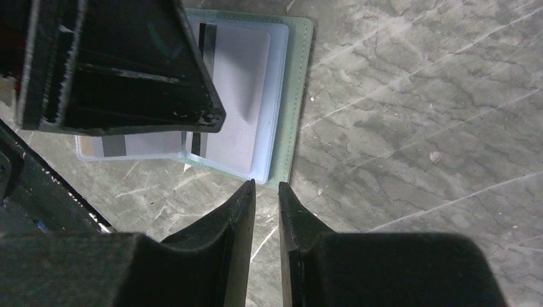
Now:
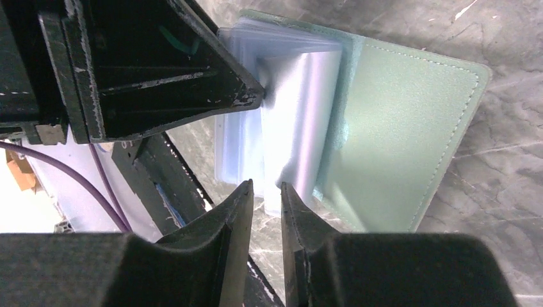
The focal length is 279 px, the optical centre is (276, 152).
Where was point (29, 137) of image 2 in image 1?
moved
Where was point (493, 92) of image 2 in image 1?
[325, 65]
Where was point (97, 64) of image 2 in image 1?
moved
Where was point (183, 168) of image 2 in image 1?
[69, 194]
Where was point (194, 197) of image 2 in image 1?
[87, 224]
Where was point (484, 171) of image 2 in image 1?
[334, 129]
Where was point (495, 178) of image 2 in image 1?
[342, 133]
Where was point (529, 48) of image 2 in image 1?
[338, 29]
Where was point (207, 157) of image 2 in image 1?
[96, 174]
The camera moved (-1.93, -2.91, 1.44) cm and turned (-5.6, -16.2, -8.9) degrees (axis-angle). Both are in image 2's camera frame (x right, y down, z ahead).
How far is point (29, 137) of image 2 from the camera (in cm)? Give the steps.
In image 1: it moved, so can't triangulate
Depth ≈ 9.2 cm
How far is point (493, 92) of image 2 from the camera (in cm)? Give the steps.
In image 1: (325, 65)
Lens distortion: small
Without the rotation = (325, 65) rotated by (5.6, 16.2, 8.9) degrees = (434, 39)
Shift in x = 434 − 493 = -59 px
Pixels from centre = 434 − 276 = 158 px
Depth = (focal length × move right − pixels from centre × move ahead) ÷ shift = (279 × (-1.93) − 158 × 1.44) ÷ (-59) = (-538.47 − 227.52) ÷ (-59) = -765.99 ÷ (-59) = 13.0 cm
